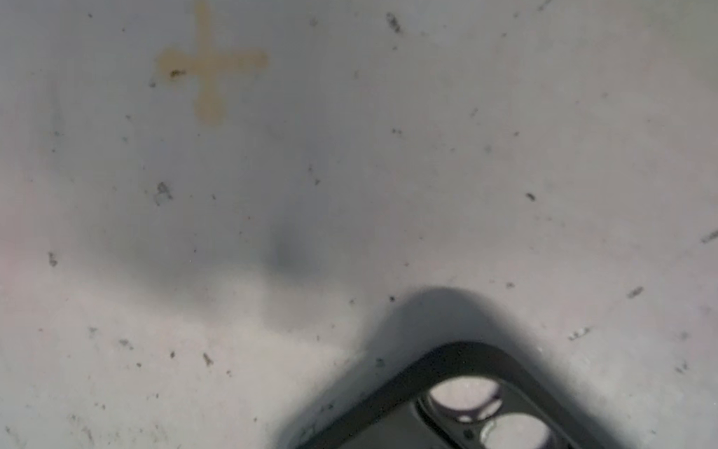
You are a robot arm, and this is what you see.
* **measured depth of the spot at (267,73) (centimeters):** 9.7
* **nearest pick (the spot at (657,416), the spot at (123,102)):** spot at (123,102)
* **the spot at (313,157) distance to camera (centimeters):** 10.2
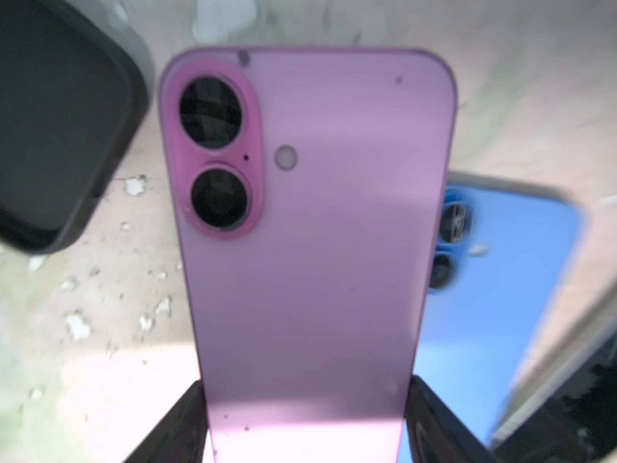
* **measured depth of the spot at (72,308) (centimeters):** 10.5
* **the spot at (541,176) distance to camera (centimeters):** 10.7
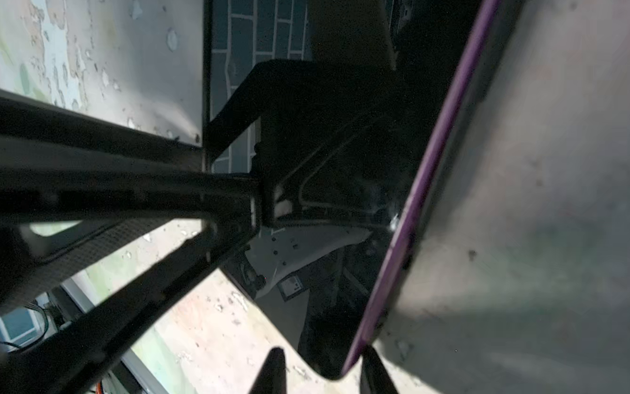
* **measured depth of the spot at (7,43) (centimeters):** 22.2
* **the spot at (374,388) distance to camera (centimeters):** 7.8
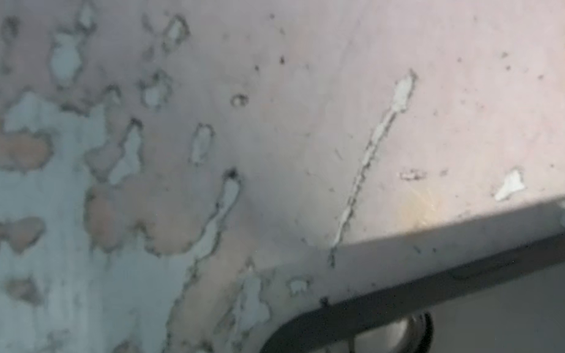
* **measured depth of the spot at (367,163) (centimeters):** 8.6
* **the spot at (515,226) distance to camera (centimeters):** 9.7
